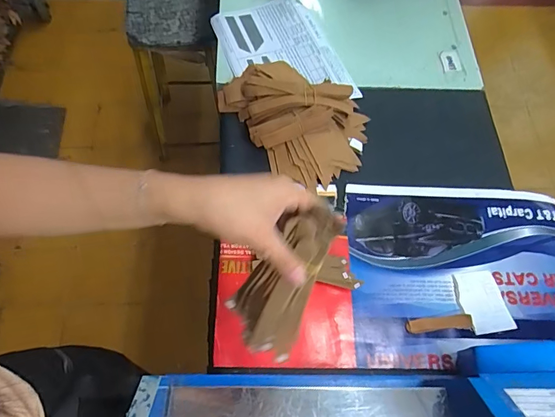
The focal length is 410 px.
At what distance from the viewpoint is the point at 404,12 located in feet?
3.008

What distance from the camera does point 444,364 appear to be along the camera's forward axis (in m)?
0.591

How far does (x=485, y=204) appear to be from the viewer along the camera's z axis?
0.698 m

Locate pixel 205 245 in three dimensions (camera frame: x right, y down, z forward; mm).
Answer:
(-247, 126, 1410)

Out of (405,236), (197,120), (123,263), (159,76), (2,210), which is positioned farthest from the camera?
(197,120)

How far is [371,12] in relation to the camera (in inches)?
37.20

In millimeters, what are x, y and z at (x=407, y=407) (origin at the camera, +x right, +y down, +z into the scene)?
(150, 230, 478)

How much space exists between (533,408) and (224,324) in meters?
0.381

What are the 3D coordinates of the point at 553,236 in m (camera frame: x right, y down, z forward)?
(0.456, 0.046, 0.683)

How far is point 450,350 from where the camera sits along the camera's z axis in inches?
23.60

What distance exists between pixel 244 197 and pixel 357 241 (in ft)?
1.235

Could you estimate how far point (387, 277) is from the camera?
64.1cm

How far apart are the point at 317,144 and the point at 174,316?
3.114ft

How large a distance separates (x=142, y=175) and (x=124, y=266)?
116.5 cm

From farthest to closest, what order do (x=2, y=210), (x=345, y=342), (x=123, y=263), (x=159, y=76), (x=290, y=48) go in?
1. (x=159, y=76)
2. (x=123, y=263)
3. (x=290, y=48)
4. (x=345, y=342)
5. (x=2, y=210)

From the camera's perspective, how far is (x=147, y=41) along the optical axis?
3.503 ft

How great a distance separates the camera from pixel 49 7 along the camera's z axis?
1.753m

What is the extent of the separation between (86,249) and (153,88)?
574 millimetres

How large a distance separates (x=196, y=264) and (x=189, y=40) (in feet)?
2.348

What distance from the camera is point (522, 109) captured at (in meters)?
1.759

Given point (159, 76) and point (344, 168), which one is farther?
point (159, 76)

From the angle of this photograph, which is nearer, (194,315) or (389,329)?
(389,329)
